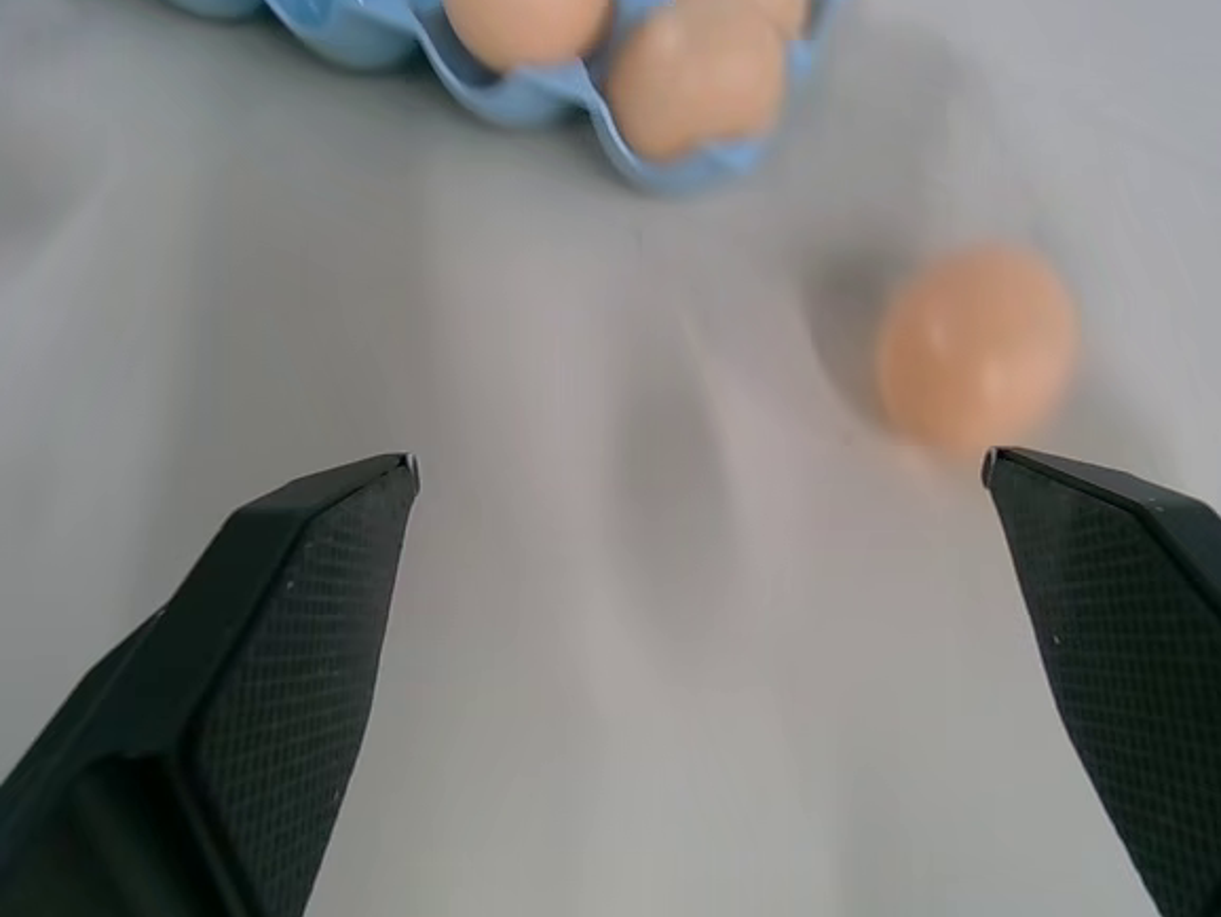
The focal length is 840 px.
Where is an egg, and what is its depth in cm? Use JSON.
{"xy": [979, 339], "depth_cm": 19.2}
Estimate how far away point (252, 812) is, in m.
0.06
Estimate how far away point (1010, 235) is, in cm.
24.7
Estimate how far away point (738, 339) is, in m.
0.21
